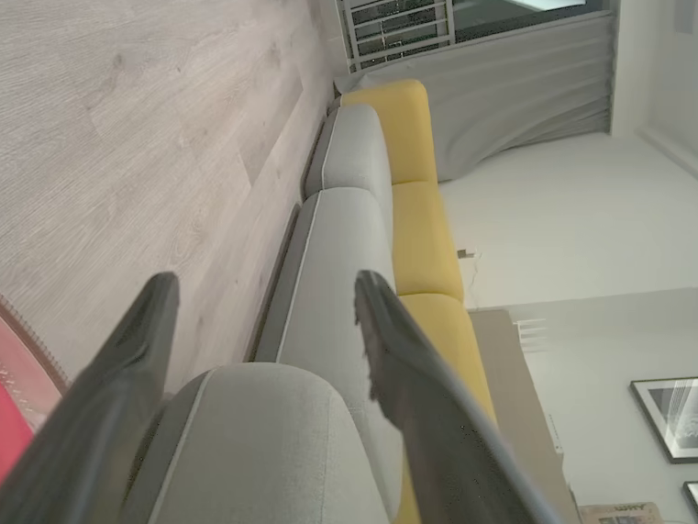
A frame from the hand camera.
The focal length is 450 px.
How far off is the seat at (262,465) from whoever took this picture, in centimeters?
61.8
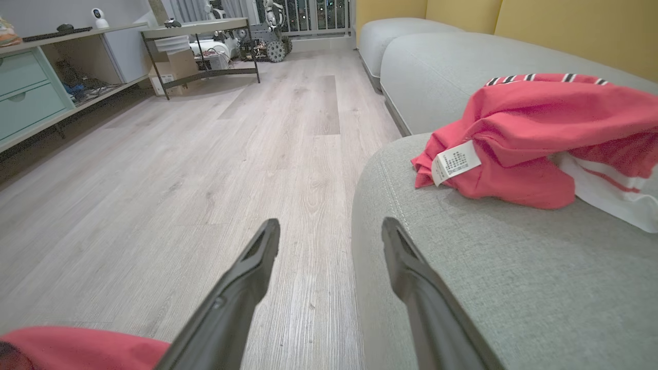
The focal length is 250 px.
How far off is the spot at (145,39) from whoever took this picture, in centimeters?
174.6
